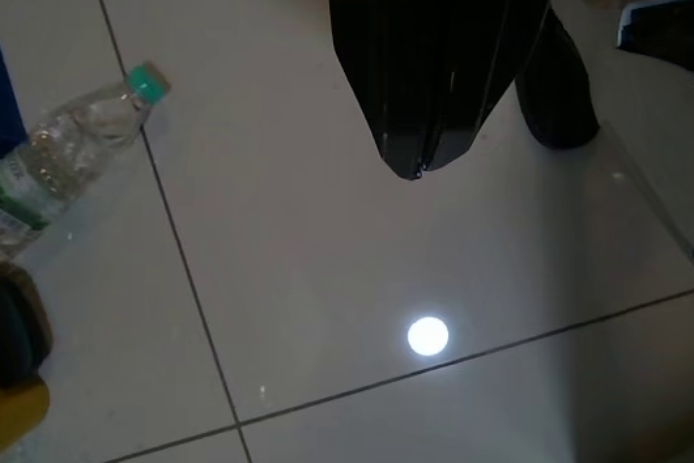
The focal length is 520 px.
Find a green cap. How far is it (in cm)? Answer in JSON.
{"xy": [147, 81], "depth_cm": 41.2}
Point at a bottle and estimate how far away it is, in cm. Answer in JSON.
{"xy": [28, 191], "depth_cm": 38.8}
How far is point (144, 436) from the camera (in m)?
0.460
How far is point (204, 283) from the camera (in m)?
0.455
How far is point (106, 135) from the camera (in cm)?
41.6
